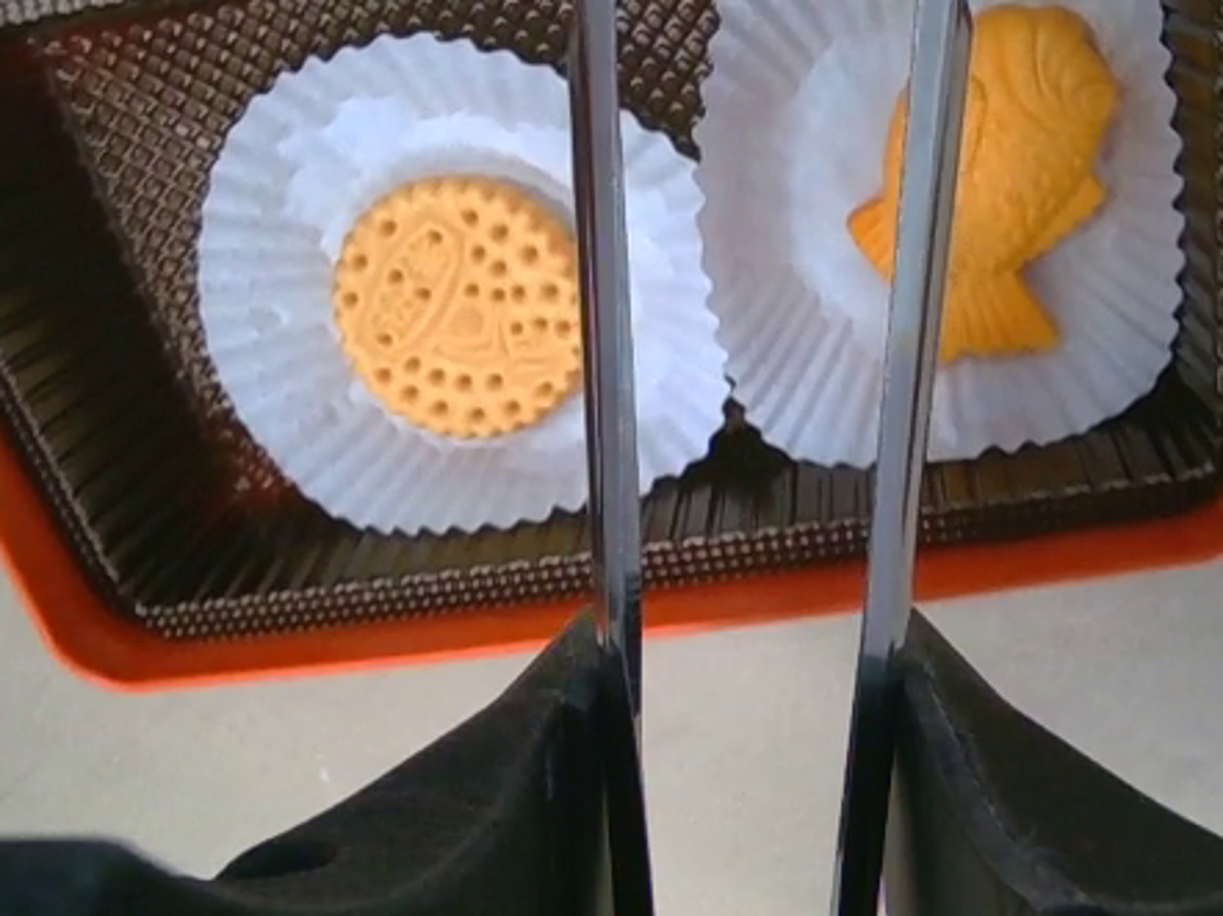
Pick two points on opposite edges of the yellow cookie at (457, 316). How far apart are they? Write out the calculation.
Physical size ≈ 4.6 cm
Edge pixels: (457, 178), (457, 435)
Size in pixels = 435 − 178 = 257 px
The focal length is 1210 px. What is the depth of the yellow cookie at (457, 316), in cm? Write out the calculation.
Distance = focal length × physical size ÷ size in pixels = 1210 × 4.6 ÷ 257 = 21.7 cm
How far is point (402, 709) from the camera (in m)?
0.274
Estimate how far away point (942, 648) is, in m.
0.123
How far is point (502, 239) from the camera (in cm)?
20.8
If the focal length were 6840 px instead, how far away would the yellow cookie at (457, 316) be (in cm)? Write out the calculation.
Distance = focal length × physical size ÷ size in pixels = 6840 × 4.6 ÷ 257 = 122.4 cm
